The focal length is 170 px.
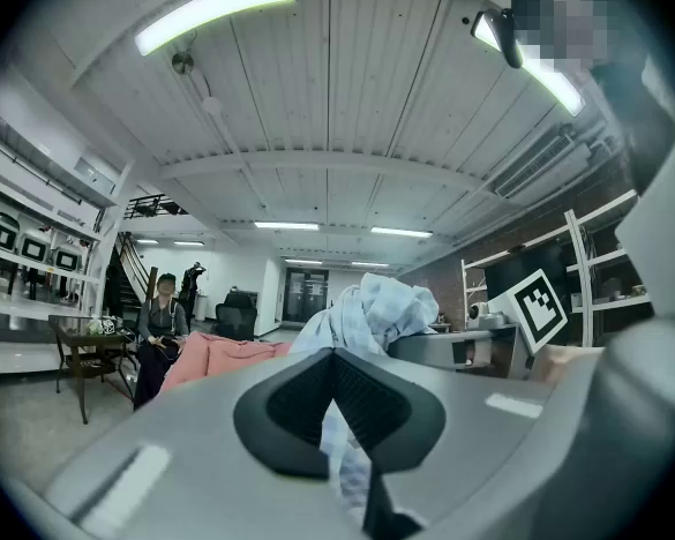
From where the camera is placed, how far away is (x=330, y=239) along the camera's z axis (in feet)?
15.012

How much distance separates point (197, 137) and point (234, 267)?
3.525m

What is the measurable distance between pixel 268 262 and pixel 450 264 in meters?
4.927

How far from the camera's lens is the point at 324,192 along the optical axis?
9.276 feet

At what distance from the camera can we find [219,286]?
436.5cm

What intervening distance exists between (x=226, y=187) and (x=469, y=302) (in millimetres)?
5074

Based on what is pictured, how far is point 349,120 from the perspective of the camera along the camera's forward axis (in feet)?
5.037

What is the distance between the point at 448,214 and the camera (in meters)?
3.145

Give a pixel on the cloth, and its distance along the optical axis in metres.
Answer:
(373,312), 0.164 metres

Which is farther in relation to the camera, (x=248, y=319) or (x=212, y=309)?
(x=212, y=309)

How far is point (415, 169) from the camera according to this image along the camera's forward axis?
202.2cm

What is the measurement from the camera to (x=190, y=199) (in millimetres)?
2703

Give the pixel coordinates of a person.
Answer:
(163,330)

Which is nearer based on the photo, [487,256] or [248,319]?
[248,319]

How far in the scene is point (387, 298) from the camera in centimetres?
16.8

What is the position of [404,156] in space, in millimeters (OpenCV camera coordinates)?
(887, -1480, 1966)

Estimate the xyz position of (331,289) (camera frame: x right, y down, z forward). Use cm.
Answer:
(-16.8, 56.1, 509.4)

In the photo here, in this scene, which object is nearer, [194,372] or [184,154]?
[194,372]

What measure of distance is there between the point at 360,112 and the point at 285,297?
4.650 m
